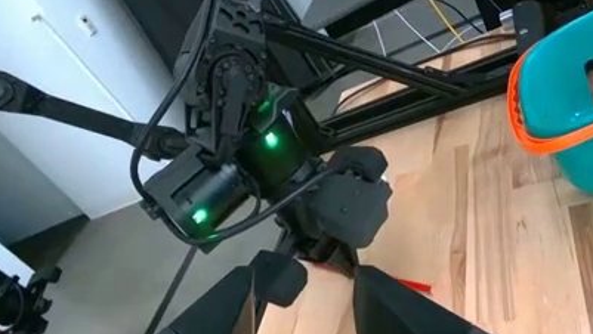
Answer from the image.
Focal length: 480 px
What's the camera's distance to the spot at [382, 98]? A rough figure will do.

Depth: 75 cm.

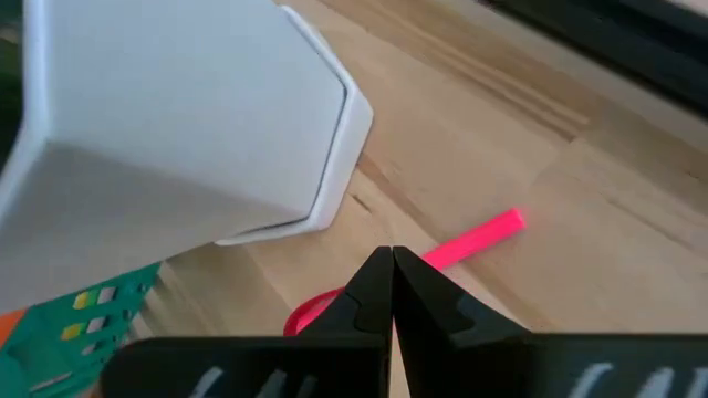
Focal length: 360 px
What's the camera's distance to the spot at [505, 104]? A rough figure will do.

Depth: 15 cm.

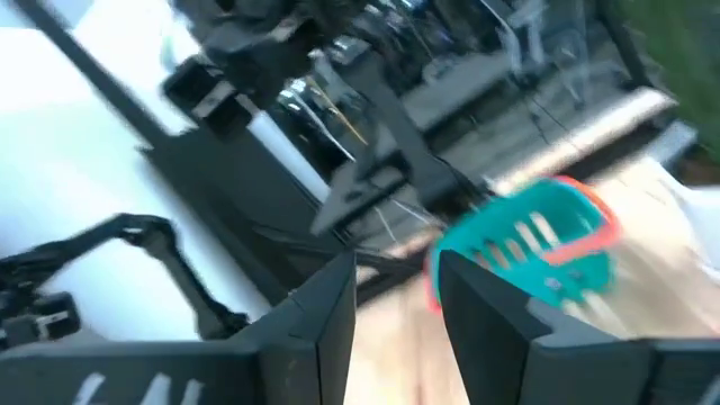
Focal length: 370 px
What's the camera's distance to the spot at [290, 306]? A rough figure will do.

Depth: 7 cm.

